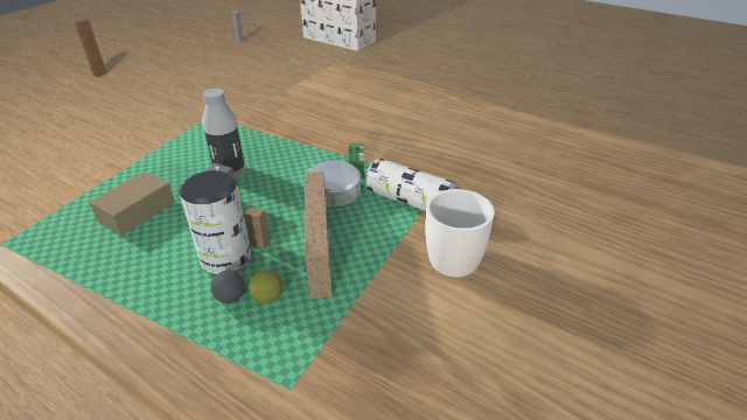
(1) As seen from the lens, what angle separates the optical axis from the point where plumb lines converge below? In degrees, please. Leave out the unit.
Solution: 52
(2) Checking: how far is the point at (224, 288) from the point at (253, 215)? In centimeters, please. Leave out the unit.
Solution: 11.1
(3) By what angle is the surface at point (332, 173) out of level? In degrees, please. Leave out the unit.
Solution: 0
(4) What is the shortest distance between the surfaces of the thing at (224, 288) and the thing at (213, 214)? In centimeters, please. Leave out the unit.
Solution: 1.9
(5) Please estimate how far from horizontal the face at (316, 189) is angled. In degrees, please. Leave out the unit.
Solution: 0
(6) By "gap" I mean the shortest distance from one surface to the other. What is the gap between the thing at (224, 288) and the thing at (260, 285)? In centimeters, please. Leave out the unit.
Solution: 0.6
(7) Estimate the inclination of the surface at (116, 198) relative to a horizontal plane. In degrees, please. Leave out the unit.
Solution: 0
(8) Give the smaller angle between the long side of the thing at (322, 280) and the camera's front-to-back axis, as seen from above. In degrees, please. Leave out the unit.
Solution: 6
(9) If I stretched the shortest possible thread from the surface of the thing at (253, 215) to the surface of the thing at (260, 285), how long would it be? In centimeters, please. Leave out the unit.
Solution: 7.0
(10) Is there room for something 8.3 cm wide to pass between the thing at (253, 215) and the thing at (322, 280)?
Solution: no
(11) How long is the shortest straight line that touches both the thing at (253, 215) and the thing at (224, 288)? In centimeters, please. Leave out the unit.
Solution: 7.3
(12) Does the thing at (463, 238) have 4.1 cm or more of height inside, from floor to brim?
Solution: yes
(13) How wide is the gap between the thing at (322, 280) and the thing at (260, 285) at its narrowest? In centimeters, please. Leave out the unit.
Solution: 3.2
